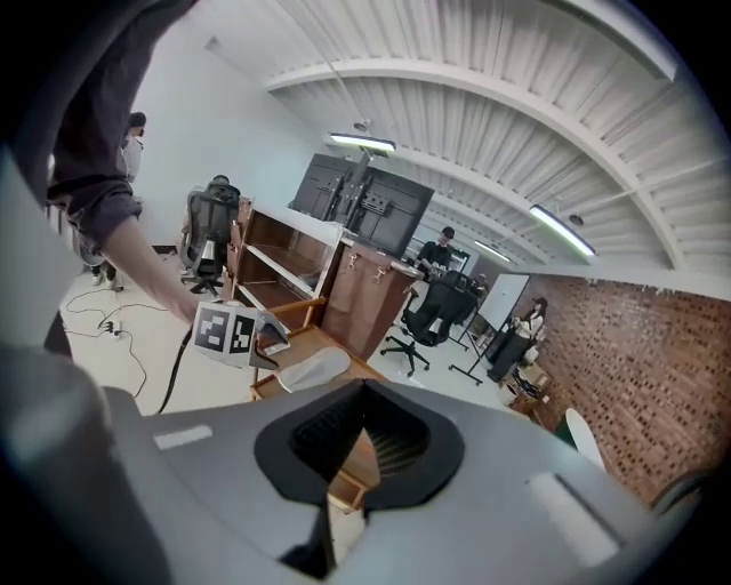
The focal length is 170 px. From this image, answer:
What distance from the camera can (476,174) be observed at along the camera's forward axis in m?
2.116

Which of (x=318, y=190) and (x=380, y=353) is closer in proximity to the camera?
(x=318, y=190)

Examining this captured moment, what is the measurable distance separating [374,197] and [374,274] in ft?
2.849

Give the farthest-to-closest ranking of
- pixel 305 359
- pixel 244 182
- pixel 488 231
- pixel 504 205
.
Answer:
pixel 488 231 > pixel 504 205 > pixel 244 182 > pixel 305 359

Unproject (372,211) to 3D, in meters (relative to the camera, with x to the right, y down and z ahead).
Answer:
(0.043, -0.642, 1.288)

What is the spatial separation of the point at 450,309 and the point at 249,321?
5.441ft

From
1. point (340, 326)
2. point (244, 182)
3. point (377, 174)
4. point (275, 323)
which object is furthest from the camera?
point (244, 182)

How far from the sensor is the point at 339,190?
1249mm

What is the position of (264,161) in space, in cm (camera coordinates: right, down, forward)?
(-162.7, -208.1, 209.9)

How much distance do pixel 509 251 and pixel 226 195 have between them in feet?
18.989

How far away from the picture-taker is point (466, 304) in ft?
4.992

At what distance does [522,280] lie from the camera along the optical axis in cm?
184.3

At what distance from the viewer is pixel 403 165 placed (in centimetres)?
299.6

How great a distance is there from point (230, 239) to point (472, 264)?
16.930ft

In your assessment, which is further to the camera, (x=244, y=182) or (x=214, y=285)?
(x=244, y=182)

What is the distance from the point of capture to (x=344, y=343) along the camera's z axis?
74.3 centimetres

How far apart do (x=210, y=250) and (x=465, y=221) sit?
5.009 metres

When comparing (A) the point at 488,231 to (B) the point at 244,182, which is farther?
(A) the point at 488,231

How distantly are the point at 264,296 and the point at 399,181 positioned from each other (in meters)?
1.317

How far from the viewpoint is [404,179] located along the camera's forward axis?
1187 millimetres

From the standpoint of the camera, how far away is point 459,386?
74.63 inches

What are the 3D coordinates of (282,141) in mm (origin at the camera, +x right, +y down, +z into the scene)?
(-1407, -2529, 2144)

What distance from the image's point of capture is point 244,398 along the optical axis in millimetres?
851
